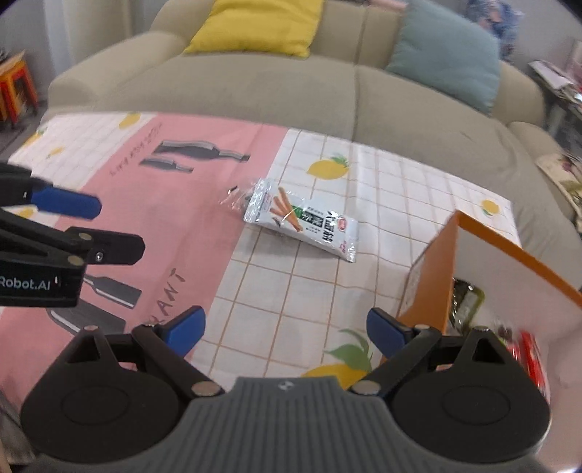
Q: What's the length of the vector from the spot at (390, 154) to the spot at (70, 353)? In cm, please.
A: 51.7 cm
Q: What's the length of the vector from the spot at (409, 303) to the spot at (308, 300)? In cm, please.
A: 10.2 cm
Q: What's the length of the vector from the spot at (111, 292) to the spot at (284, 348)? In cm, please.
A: 19.7 cm
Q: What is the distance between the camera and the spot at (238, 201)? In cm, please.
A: 34.7 cm
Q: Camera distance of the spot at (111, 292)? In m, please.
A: 0.252 m
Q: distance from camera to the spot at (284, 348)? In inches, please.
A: 9.5 in
